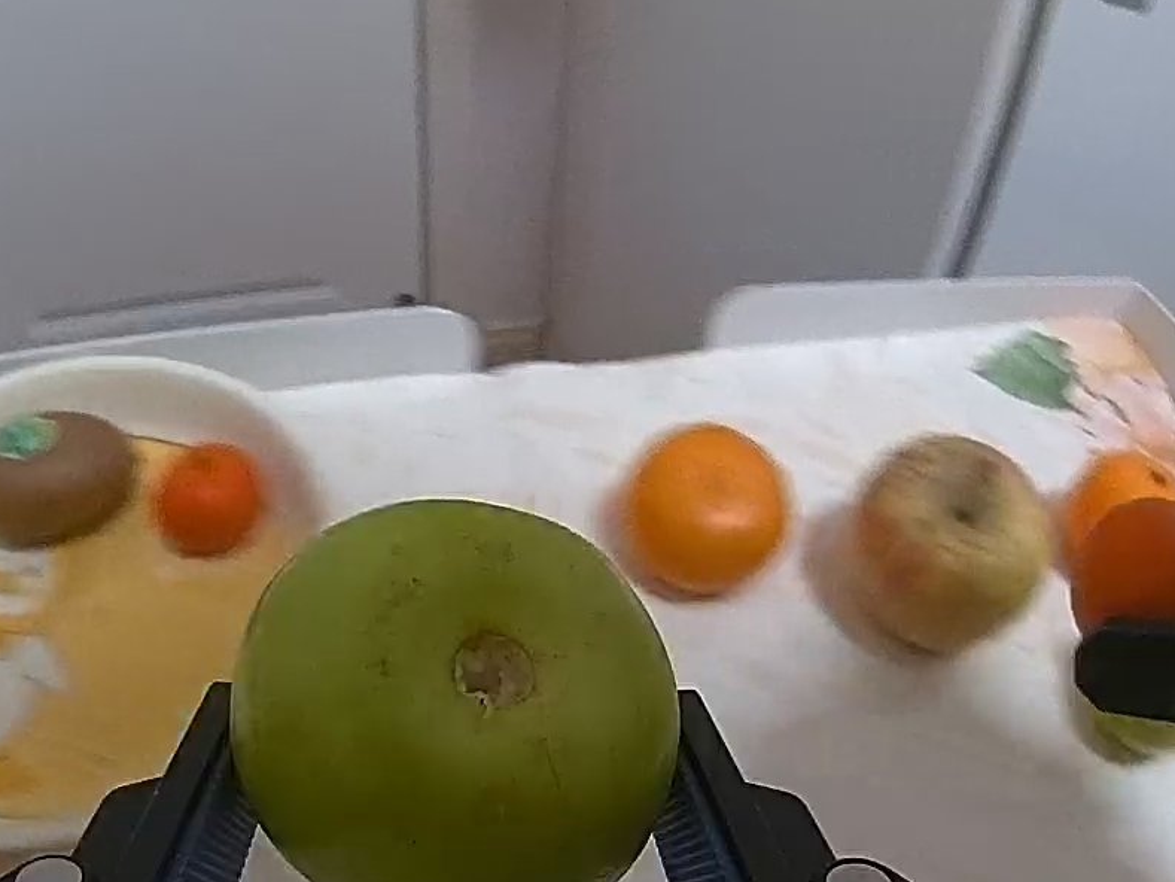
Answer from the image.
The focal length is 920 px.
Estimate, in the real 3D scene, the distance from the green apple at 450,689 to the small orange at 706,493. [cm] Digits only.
21.4
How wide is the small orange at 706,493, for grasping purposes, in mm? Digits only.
54
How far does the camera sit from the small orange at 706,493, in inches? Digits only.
11.2
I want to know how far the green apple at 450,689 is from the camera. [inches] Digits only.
3.4
